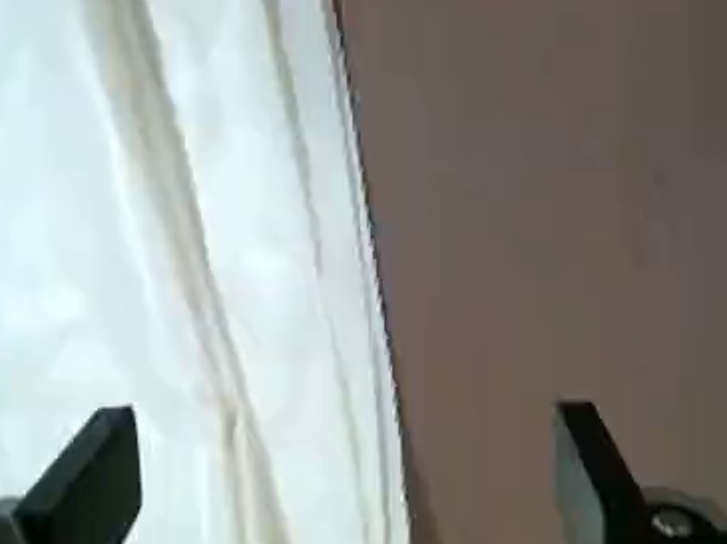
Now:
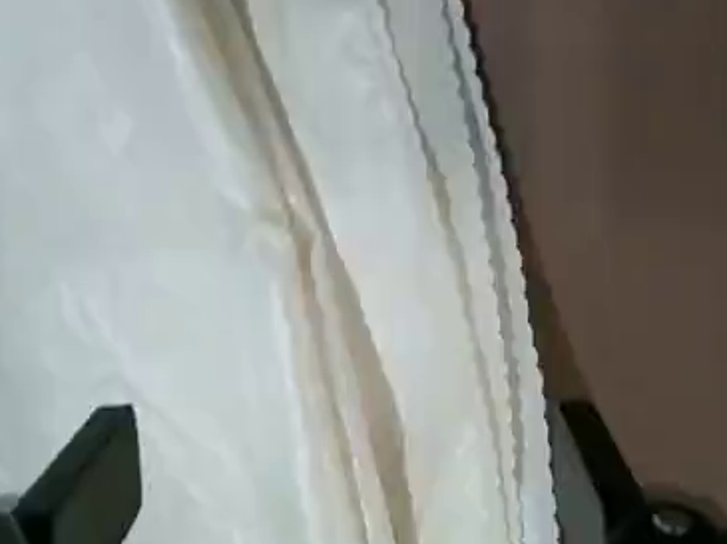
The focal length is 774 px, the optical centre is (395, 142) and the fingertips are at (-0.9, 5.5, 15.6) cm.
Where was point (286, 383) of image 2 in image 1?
[202, 530]
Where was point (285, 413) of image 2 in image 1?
out of view
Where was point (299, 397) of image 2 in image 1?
[212, 541]
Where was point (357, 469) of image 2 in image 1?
out of view
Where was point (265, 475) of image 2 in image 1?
out of view
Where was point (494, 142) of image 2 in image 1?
[389, 357]
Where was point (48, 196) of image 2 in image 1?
out of view
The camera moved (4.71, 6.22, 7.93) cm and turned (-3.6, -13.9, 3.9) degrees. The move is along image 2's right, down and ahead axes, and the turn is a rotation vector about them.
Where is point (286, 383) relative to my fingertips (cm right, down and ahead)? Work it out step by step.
In image 1: (202, 530)
Lens distortion: small
With the camera's turn undone = (202, 530) rotated by (3.6, 13.9, -3.9) degrees = (420, 467)
Disparity in x = 420 - 286 = 134 px
Pixels from centre = 420 - 395 = 25 px
Depth = (focal length * move right - pixels from centre * move ahead) / disparity = (774 * 4.71 - 25 * 7.93) / 134 = (3645.54 - 198.25) / 134 = 3447.29 / 134 = 25.7 cm
Right of the camera = (x - centre x) * depth / focal length = (286 - 395) * 25.7 / 774 = -3.6 cm
Down from the camera = (y - centre y) * depth / focal length = (383 - 142) * 25.7 / 774 = 8.0 cm
From the fingertips = (right, down, depth) - fingertips = (-3.6, 8.0, 25.7) - (-0.9, 5.5, 15.6) = (-2.7, 2.5, 10.1) cm
Between the fingers? no
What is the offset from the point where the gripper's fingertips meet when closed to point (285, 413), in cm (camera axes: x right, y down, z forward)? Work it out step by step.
In image 1: out of view, so can't triangulate
Estimated depth ≈ 26.7 cm
Right of the camera = (x - centre x) * depth / focal length = (285 - 395) * 26.7 / 774 = -3.8 cm
Down from the camera = (y - centre y) * depth / focal length = (413 - 142) * 26.7 / 774 = 9.3 cm
From the fingertips = (right, down, depth) - fingertips = (-3.8, 9.3, 26.7) - (-0.9, 5.5, 15.6) = (-2.9, 3.8, 11.1) cm
Between the fingers? no
